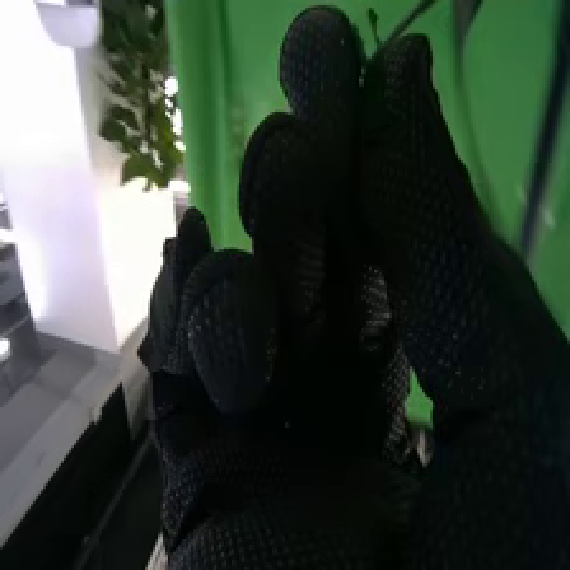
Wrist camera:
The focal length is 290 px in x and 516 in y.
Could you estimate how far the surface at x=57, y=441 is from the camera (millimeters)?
approx. 2490mm
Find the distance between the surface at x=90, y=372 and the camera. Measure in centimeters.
approx. 287.7cm
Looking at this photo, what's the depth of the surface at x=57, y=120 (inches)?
approx. 92.5in
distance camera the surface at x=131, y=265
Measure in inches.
approx. 113.0in
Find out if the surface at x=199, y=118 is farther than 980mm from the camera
yes
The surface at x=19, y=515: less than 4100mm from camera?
yes
